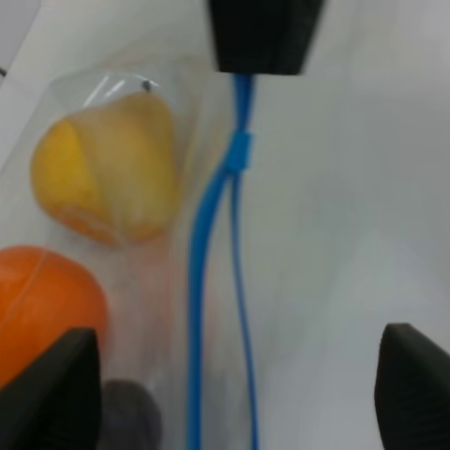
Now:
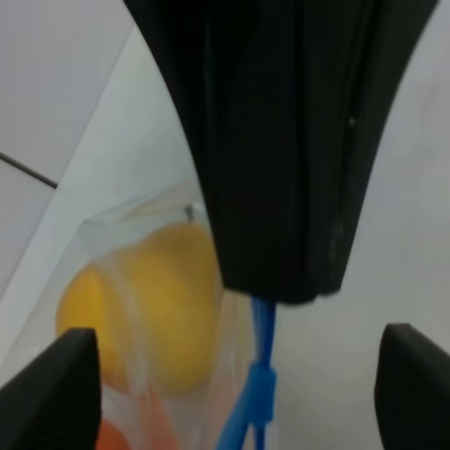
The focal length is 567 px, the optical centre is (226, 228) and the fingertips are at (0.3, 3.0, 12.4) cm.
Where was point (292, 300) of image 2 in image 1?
[269, 70]
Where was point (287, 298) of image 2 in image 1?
[265, 68]
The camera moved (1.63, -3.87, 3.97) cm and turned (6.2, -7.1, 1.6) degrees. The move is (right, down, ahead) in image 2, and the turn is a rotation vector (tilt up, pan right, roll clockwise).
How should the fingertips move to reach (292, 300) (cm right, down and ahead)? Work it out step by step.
Same point in image 1: (269, 70)
Lens distortion: small
Corrected for the turn = (269, 70) rotated by (-6.2, 7.1, -1.6) degrees = (335, 130)
Parallax in y = 130 - 300 = -170 px
Pixels from centre = 130 - 228 = -98 px
Depth = (focal length * move down - pixels from centre * move ahead) / parallax = (567 * (-3.87) - (-98) * 3.97) / (-170) = (-2194.29 - (-389.06)) / (-170) = -1805.23 / (-170) = 10.6 cm
Right of the camera = (x - centre x) * depth / focal length = (292 - 226) * 10.6 / 567 = 1.2 cm
Down from the camera = (y - centre y) * depth / focal length = (300 - 228) * 10.6 / 567 = 1.3 cm
Offset = (right, down, depth) - fingertips = (1.2, 1.3, 10.6) - (0.3, 3.0, 12.4) = (0.9, -1.7, -1.8) cm
Is that point where the fingertips would close? no
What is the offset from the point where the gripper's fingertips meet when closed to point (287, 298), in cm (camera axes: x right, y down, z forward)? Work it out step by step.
Same point in image 1: (265, 68)
Lens distortion: small
Corrected for the turn = (265, 68) rotated by (-6.2, 7.1, -1.6) degrees = (331, 129)
Parallax in y = 129 - 298 = -169 px
Pixels from centre = 129 - 228 = -99 px
Depth = (focal length * move down - pixels from centre * move ahead) / parallax = (567 * (-3.87) - (-99) * 3.97) / (-169) = (-2194.29 - (-393.03)) / (-169) = -1801.26 / (-169) = 10.7 cm
Right of the camera = (x - centre x) * depth / focal length = (287 - 226) * 10.7 / 567 = 1.2 cm
Down from the camera = (y - centre y) * depth / focal length = (298 - 228) * 10.7 / 567 = 1.3 cm
Offset = (right, down, depth) - fingertips = (1.2, 1.3, 10.7) - (0.3, 3.0, 12.4) = (0.9, -1.7, -1.7) cm
Is that point where the fingertips would close? no
